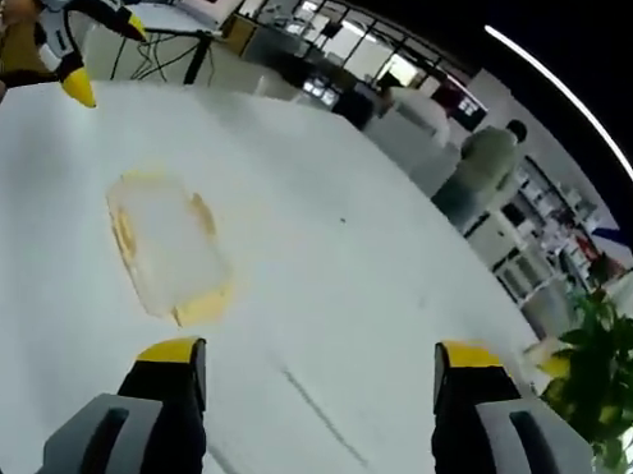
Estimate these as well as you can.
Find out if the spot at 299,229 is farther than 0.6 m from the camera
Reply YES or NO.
NO
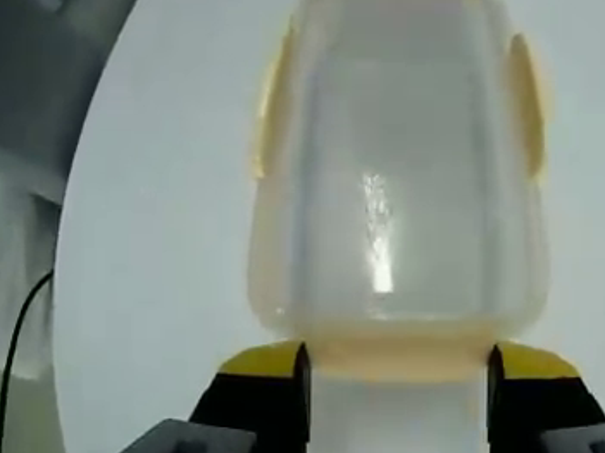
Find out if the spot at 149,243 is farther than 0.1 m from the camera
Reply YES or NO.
YES
